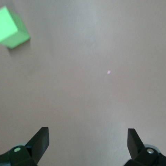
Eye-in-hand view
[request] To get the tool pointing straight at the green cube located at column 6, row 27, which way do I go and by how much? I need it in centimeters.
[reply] left 20.1 and up 18.3
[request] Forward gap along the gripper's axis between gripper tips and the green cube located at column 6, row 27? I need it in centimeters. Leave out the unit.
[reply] 16.3
